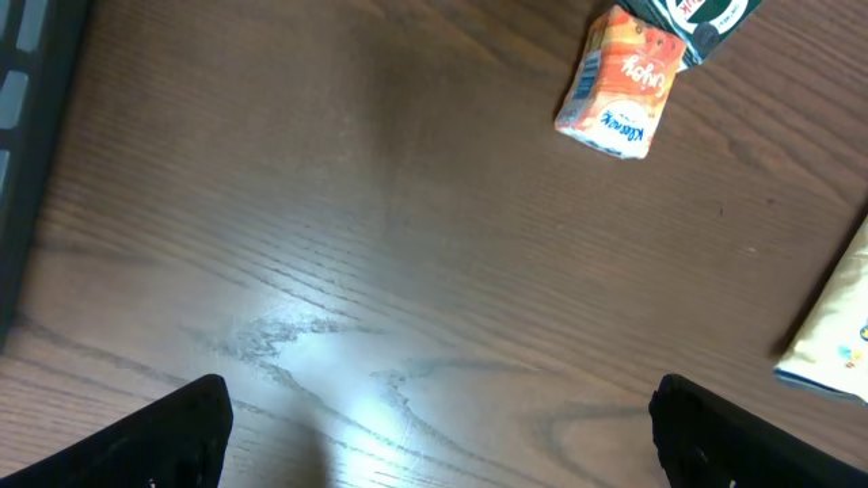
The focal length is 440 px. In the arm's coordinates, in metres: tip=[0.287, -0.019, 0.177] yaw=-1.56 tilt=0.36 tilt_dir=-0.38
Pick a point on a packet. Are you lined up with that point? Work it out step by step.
Packet: pixel (823, 361)
Spot straight below the gripper: (392, 263)
Offset right in the image ≈ 0.319 m
Offset up in the image ≈ -0.077 m
Image right, in the arm's axes = (cos(yaw), sin(yaw)) = (cos(-1.56), sin(-1.56)) = (0.011, -1.000)
Image up, in the arm's axes = (-sin(yaw), cos(yaw)) = (1.000, 0.011)
Move = offset right * image right + offset up * image up = 0.319 * (0.011, -1.000) + (-0.077) * (1.000, 0.011) = (-0.073, -0.320) m
Goal = tip + move = (0.287, -0.019) + (-0.073, -0.320) = (0.214, -0.339) m
Distance to move = sqrt((-0.073)^2 + (-0.320)^2) = 0.328 m
Lined up (within 0.02 m)? 0.328 >= 0.02, so no
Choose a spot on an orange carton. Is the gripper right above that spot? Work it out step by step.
Orange carton: pixel (610, 114)
Spot straight below the gripper: (392, 263)
Offset right in the image ≈ 0.123 m
Offset up in the image ≈ 0.090 m
Image right, in the arm's axes = (cos(yaw), sin(yaw)) = (cos(-1.56), sin(-1.56)) = (0.011, -1.000)
Image up, in the arm's axes = (-sin(yaw), cos(yaw)) = (1.000, 0.011)
Move = offset right * image right + offset up * image up = 0.123 * (0.011, -1.000) + 0.090 * (1.000, 0.011) = (0.091, -0.122) m
Goal = tip + move = (0.287, -0.019) + (0.091, -0.122) = (0.378, -0.141) m
Distance to move = sqrt(0.091^2 + (-0.122)^2) = 0.152 m
Lined up (within 0.02 m)? 0.152 >= 0.02, so no
